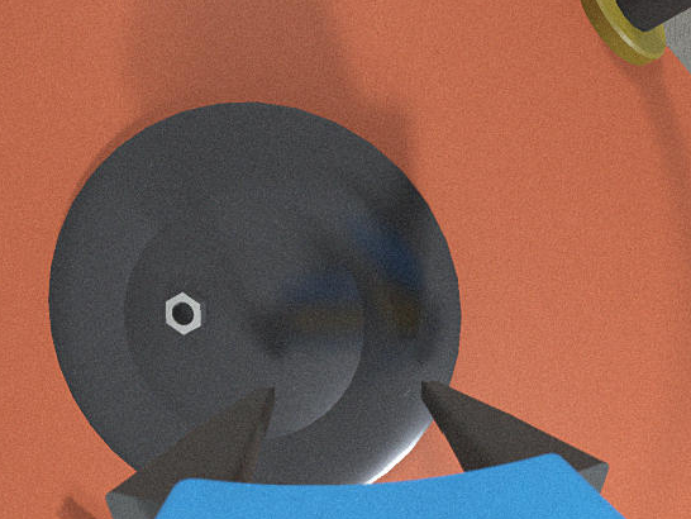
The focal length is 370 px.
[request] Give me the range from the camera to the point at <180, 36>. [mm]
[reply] about 175mm
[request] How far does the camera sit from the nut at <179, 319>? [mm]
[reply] about 177mm
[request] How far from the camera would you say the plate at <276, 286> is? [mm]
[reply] about 185mm
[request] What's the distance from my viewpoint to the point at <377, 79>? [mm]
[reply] about 187mm
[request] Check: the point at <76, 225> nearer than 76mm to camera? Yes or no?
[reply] no
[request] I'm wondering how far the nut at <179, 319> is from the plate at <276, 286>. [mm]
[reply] about 55mm
